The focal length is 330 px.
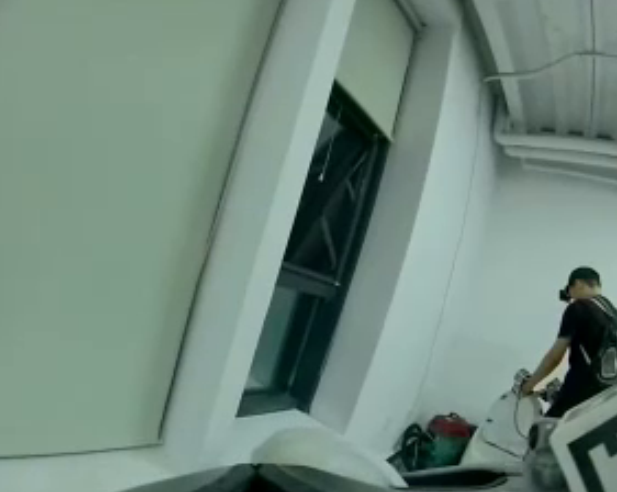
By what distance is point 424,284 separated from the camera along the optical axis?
176.3 cm

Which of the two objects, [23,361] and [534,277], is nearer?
[23,361]

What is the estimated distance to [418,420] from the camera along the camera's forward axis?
93.89 inches

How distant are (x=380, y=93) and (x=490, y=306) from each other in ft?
6.193

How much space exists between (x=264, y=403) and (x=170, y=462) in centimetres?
69.0

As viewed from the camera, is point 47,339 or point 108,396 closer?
point 47,339

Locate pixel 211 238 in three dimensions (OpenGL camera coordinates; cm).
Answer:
(-27.5, 2.7, -92.6)

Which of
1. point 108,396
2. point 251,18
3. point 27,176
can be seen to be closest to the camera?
point 27,176

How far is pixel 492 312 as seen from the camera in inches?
97.98

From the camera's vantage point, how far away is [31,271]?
576 millimetres

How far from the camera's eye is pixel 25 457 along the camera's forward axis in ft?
1.805

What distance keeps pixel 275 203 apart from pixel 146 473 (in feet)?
2.764

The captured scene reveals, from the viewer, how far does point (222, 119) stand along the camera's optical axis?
0.908m

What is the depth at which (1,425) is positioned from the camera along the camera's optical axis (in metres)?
0.510

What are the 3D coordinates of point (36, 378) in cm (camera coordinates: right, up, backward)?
(-64.4, -29.4, -58.4)

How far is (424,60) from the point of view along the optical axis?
1692mm

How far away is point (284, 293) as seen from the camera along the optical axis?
166.3cm

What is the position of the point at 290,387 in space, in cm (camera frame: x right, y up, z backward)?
(-8.3, -74.9, -164.5)

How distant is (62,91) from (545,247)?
3.052 meters

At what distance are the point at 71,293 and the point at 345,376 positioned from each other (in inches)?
49.50

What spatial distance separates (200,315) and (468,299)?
2.370m

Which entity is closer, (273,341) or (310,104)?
(310,104)

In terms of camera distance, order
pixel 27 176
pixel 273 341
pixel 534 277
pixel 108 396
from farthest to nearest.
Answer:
pixel 534 277, pixel 273 341, pixel 108 396, pixel 27 176
